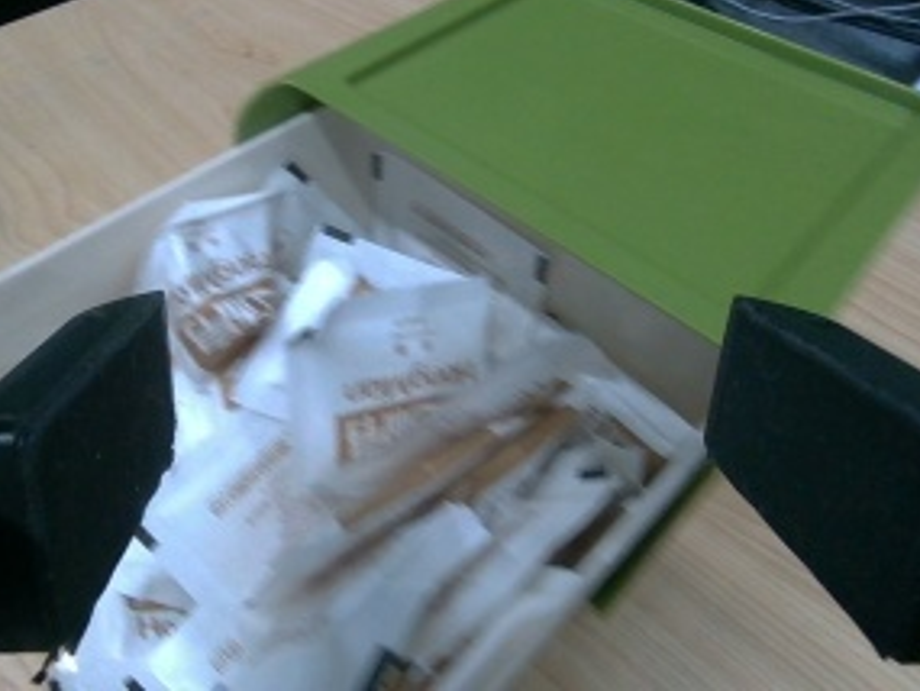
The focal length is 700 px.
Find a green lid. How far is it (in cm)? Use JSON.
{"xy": [715, 159], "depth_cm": 17.4}
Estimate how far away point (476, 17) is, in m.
0.217
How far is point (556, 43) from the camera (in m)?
0.210
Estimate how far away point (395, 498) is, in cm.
14.9
